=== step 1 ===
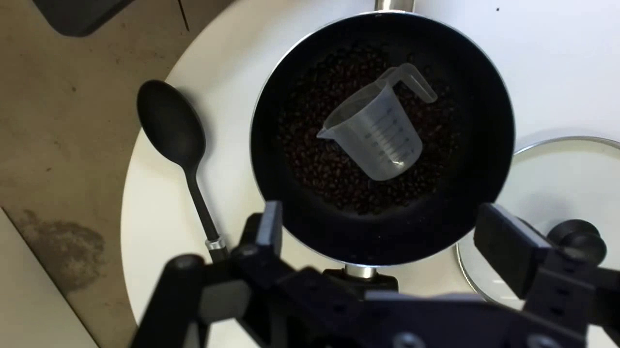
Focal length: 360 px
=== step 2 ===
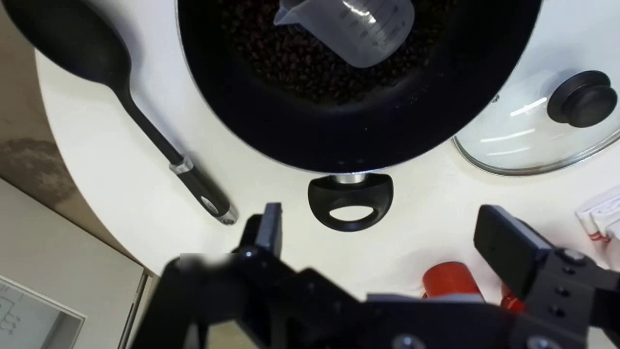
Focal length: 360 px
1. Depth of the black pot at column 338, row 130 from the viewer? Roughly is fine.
36 centimeters.
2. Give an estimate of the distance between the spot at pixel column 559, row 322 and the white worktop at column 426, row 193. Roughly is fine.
41 centimeters.
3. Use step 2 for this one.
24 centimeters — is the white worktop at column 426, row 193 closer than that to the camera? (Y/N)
N.
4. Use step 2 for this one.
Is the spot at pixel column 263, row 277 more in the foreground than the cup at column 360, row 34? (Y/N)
Y.
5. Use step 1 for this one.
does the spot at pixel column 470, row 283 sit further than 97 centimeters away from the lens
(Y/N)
N.
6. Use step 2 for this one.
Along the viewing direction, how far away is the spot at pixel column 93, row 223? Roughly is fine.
143 centimeters.
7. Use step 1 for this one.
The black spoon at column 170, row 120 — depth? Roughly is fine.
41 centimeters.
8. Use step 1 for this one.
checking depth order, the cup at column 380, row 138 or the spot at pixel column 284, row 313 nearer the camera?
The spot at pixel column 284, row 313.
